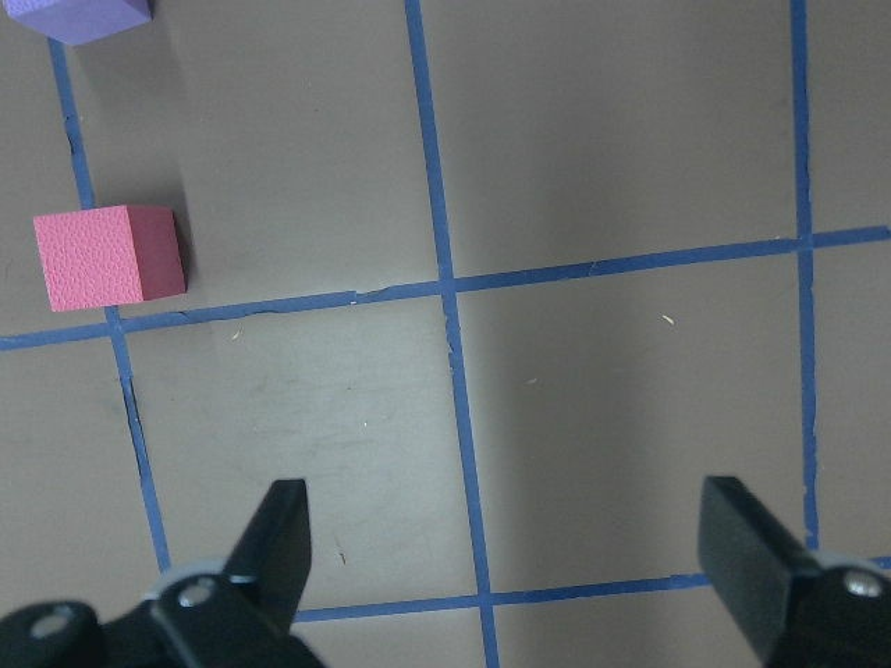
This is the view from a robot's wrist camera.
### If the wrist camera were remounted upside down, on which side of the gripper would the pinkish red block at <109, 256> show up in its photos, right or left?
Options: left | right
right

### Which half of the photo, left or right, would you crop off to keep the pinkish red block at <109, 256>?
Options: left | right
right

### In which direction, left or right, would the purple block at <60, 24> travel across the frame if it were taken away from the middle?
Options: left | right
left

